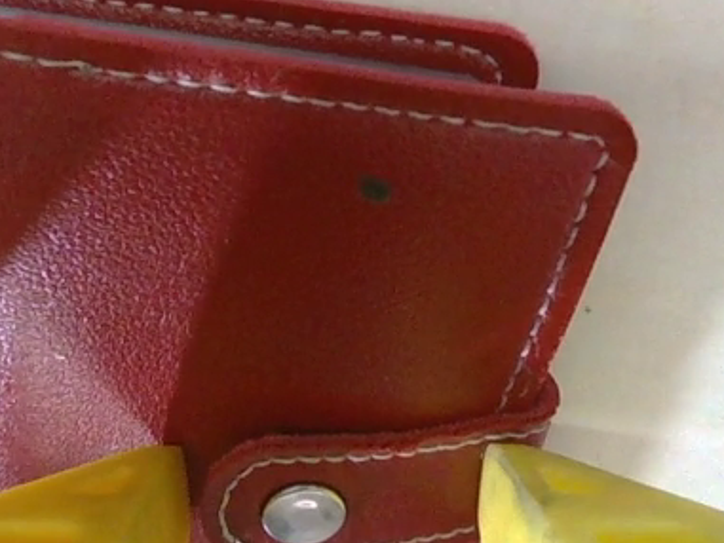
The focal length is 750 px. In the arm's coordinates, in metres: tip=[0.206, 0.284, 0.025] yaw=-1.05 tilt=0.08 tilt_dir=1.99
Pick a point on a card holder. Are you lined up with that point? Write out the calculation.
Card holder: pixel (219, 238)
Going straight down, the gripper lands at: (337, 483)
Offset right in the image ≈ -0.012 m
Offset up in the image ≈ 0.038 m
Image right, in the arm's axes = (cos(yaw), sin(yaw)) = (cos(-1.05), sin(-1.05)) = (0.498, -0.867)
Image up, in the arm's axes = (-sin(yaw), cos(yaw)) = (0.867, 0.498)
Move = offset right × image right + offset up × image up = -0.012 × (0.498, -0.867) + 0.038 × (0.867, 0.498) = (0.027, 0.029) m
New position = tip + move = (0.206, 0.284) + (0.027, 0.029) = (0.233, 0.313) m
Length of the move = √(0.027² + 0.029²) = 0.040 m
Lined up (within 0.02 m)? 0.040 ≥ 0.02, so no
